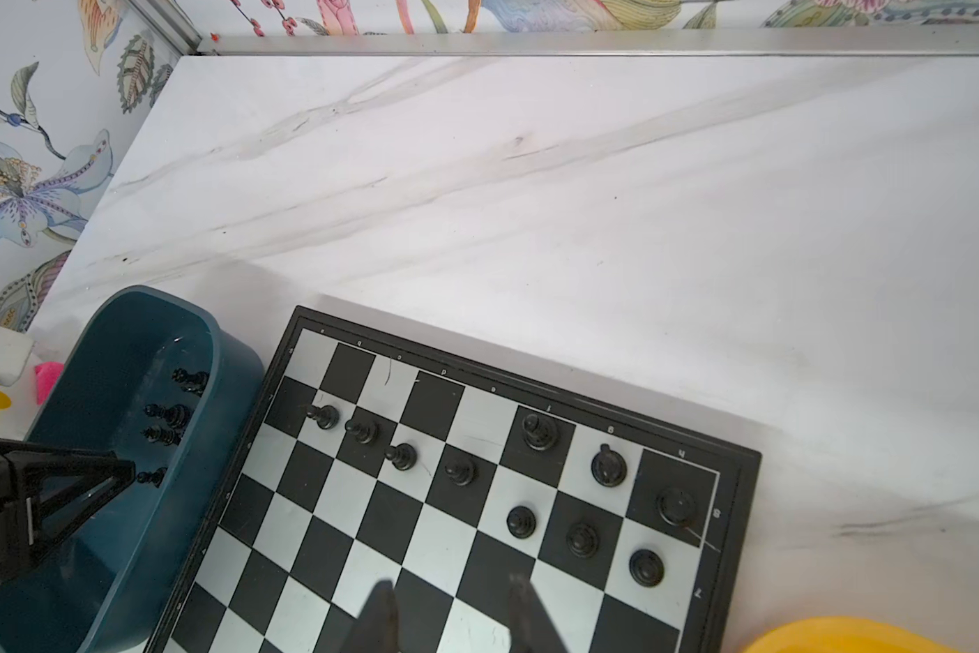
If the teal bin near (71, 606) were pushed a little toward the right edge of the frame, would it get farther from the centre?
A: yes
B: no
B
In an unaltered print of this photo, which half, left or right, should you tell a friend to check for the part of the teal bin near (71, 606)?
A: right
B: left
B
